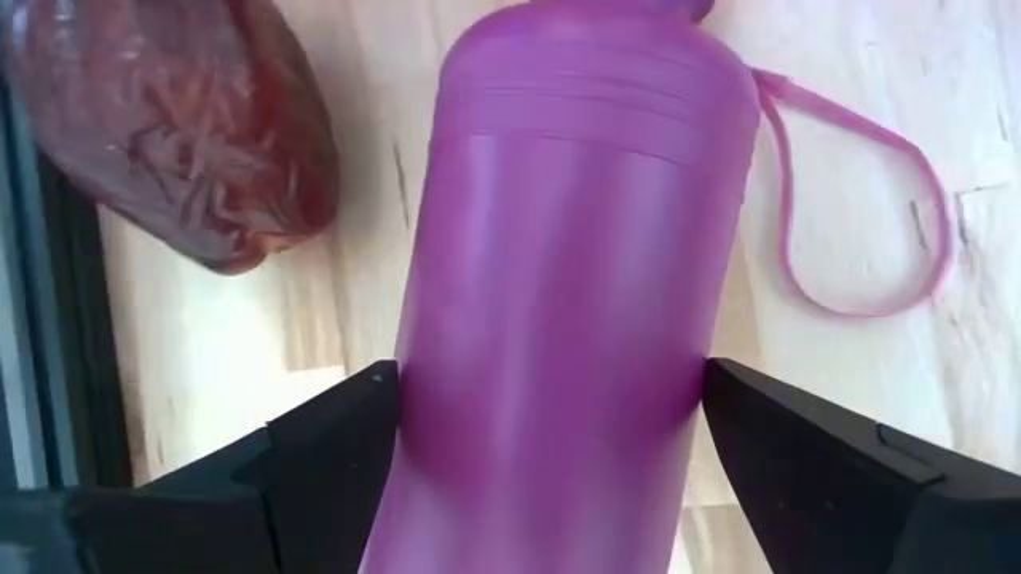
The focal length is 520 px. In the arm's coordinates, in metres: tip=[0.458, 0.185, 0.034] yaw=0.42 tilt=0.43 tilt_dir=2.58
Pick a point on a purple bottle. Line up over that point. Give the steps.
Purple bottle: at (559, 287)
Spot straight below the gripper: (561, 382)
Offset right in the picture ≈ 0.002 m
Offset up in the picture ≈ 0.020 m
Picture right, in the arm's axes = (cos(yaw), sin(yaw)) = (cos(0.42), sin(0.42)) = (0.913, 0.408)
Picture up, in the arm's axes = (-sin(yaw), cos(yaw)) = (-0.408, 0.913)
Move = offset right · picture right + offset up · picture up = 0.002 · (0.913, 0.408) + 0.020 · (-0.408, 0.913) = (-0.006, 0.019) m
New position = tip + move = (0.458, 0.185) + (-0.006, 0.019) = (0.452, 0.204) m
Length of the move = √((-0.006)² + 0.019²) = 0.01992 m
Lined up before the move (within 0.02 m)? 0.01992 < 0.02, so yes
